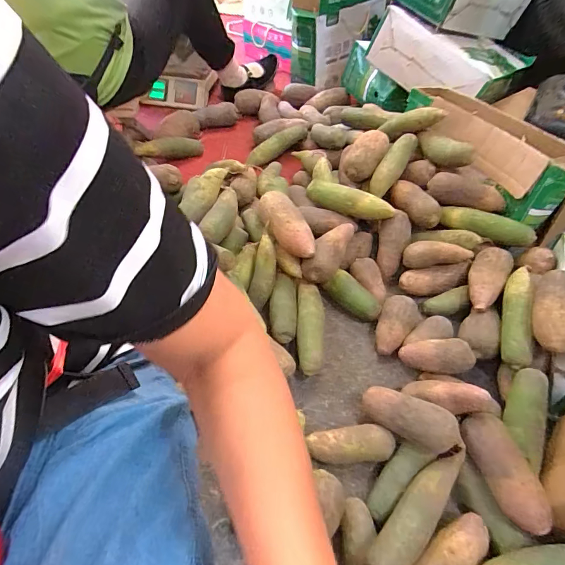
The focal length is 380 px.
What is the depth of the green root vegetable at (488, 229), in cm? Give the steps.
Opposite edges: (441, 210), (534, 242)
Physical span ≈ 21.4 cm
Span in pixels = √((534 − 441)² + (242 − 210)²) = 98 px
Distance = focal length × physical span ÷ span in pixels = 380 × 21.4 ÷ 98 = 83.0 cm
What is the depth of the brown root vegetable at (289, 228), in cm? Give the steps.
Opposite edges: (265, 193), (310, 257)
Physical span ≈ 16.6 cm
Span in pixels = √((310 − 265)² + (257 − 193)²) = 78 px
Distance = focal length × physical span ÷ span in pixels = 380 × 16.6 ÷ 78 = 80.9 cm
